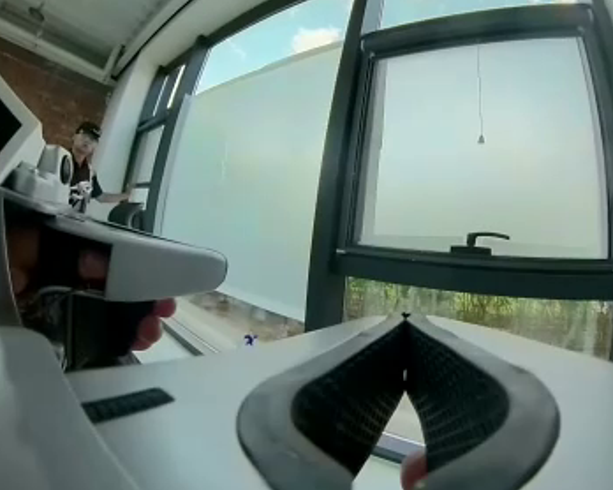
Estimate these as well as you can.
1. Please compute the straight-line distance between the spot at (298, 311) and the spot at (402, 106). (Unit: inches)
34.8 inches
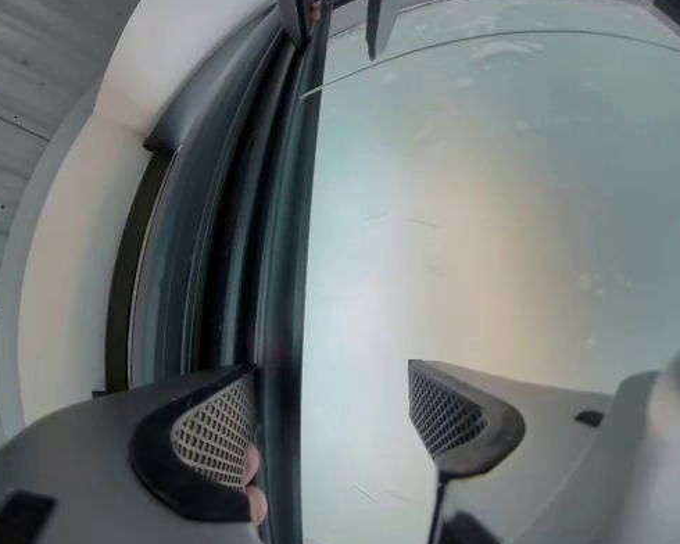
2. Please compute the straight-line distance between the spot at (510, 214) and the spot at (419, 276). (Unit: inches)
3.0 inches
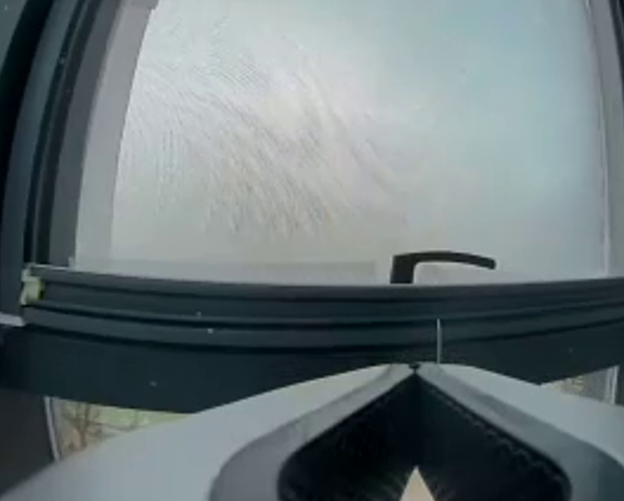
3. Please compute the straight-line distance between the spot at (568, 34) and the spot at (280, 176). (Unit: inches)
21.9 inches
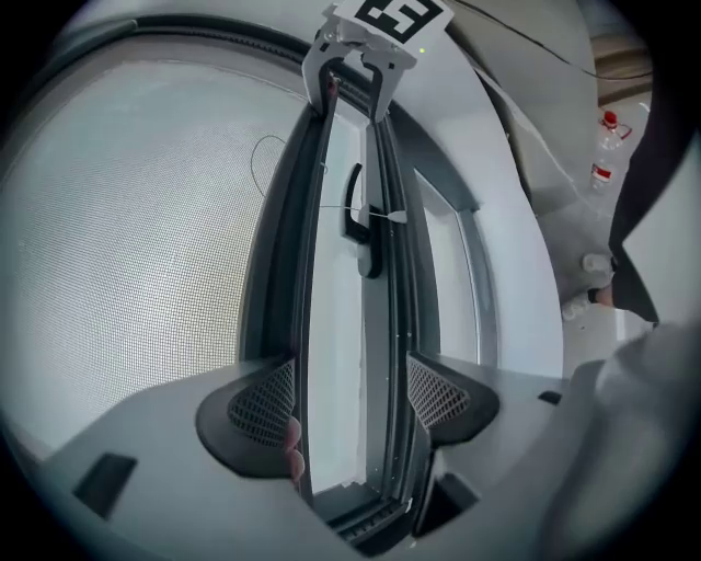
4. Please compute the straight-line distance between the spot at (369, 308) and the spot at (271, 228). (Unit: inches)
6.7 inches
